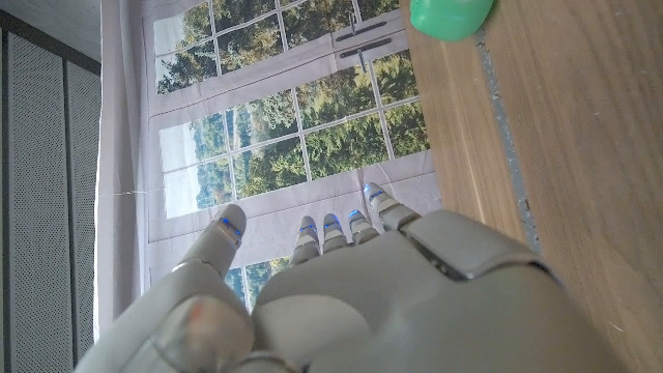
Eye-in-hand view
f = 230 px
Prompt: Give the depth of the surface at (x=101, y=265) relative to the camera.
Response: It's about 23 inches away.

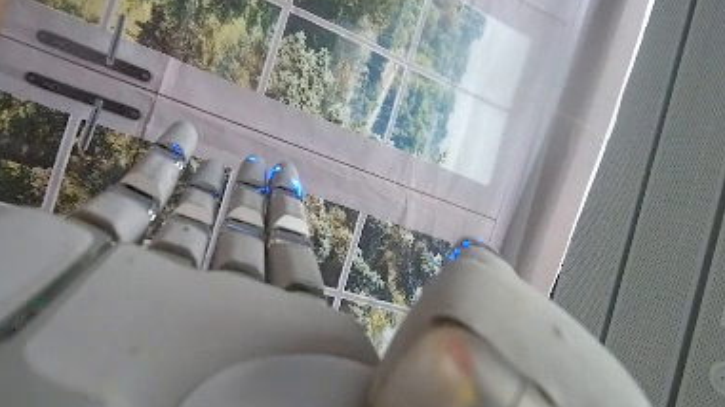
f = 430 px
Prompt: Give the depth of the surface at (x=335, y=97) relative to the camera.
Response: It's about 23 inches away.

